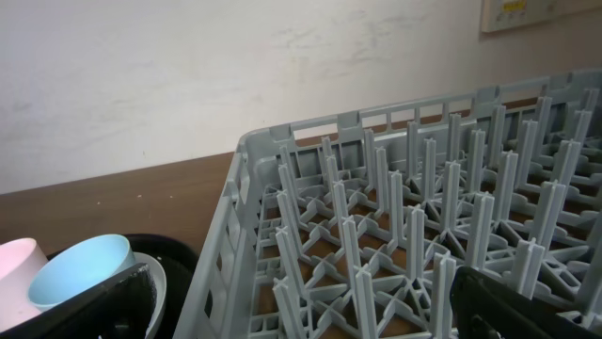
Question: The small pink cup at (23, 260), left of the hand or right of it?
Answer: Left, that's it.

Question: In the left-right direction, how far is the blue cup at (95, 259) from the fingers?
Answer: From here, 7.6 inches to the left.

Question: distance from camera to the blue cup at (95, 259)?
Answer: Its depth is about 11.3 inches.

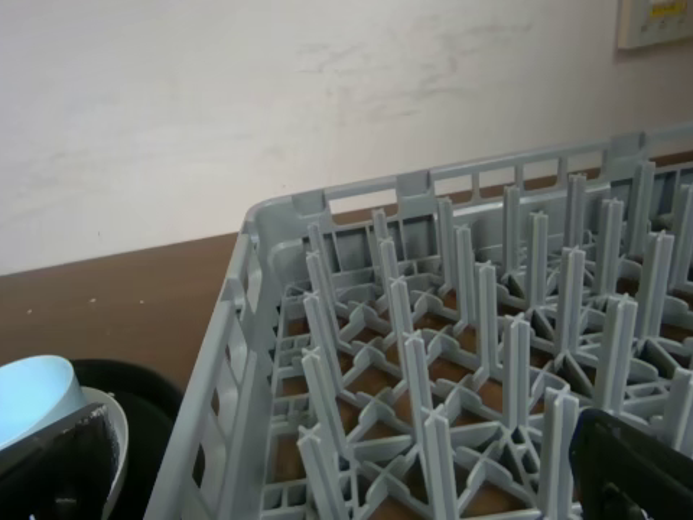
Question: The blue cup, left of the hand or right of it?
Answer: Left, that's it.

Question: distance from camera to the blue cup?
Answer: Its depth is about 11.2 inches.

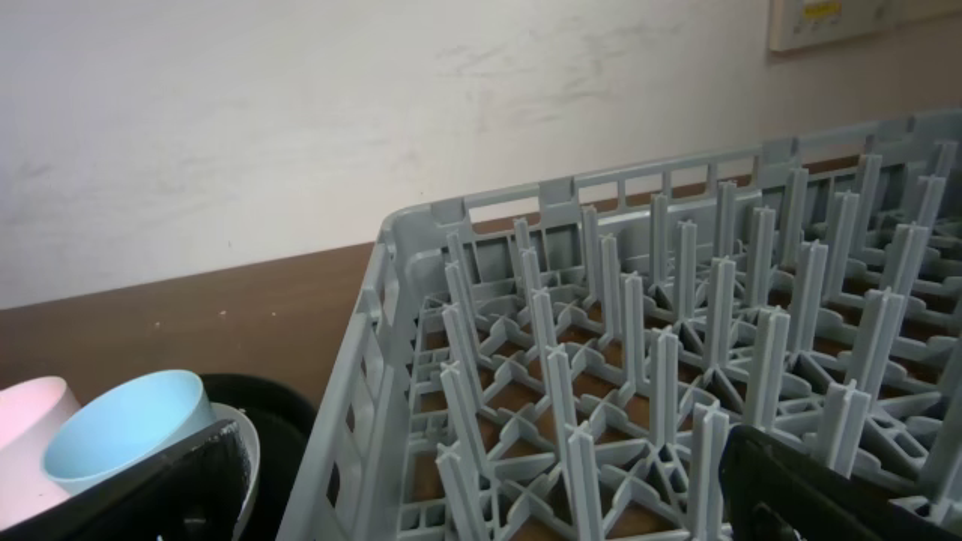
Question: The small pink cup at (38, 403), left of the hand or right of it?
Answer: Left, that's it.

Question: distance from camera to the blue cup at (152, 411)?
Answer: Its depth is about 11.2 inches.

